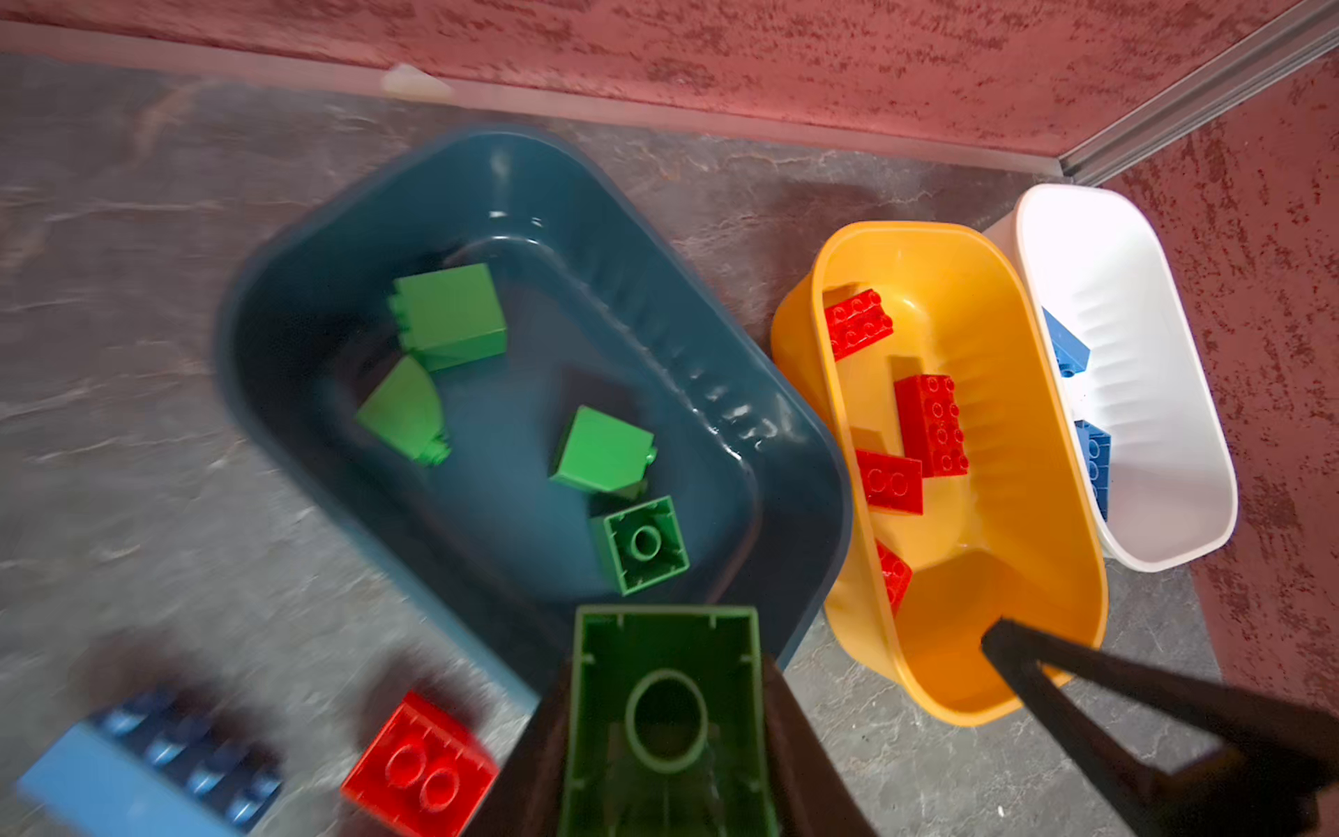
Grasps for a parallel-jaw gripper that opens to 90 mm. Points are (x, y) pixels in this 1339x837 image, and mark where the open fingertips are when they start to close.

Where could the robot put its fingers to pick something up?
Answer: [[591, 474], [667, 607]]

